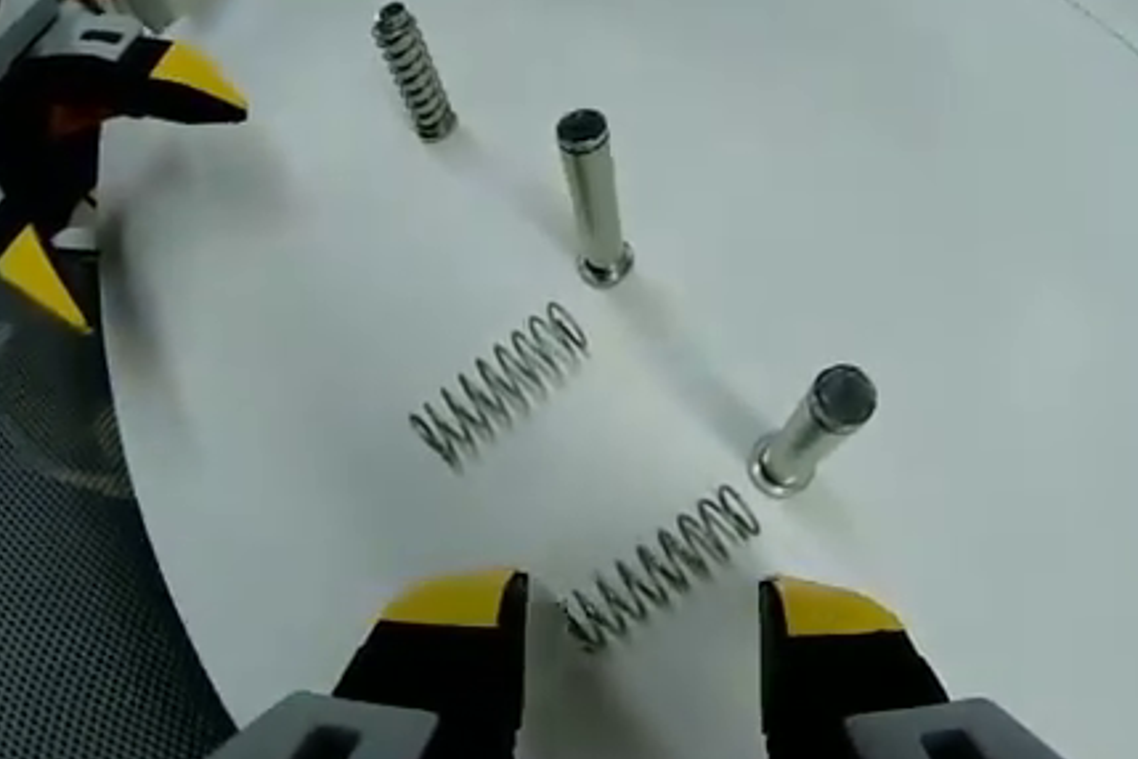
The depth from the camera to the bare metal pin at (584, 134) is 11.7 cm.
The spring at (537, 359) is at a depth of 15.8 cm.
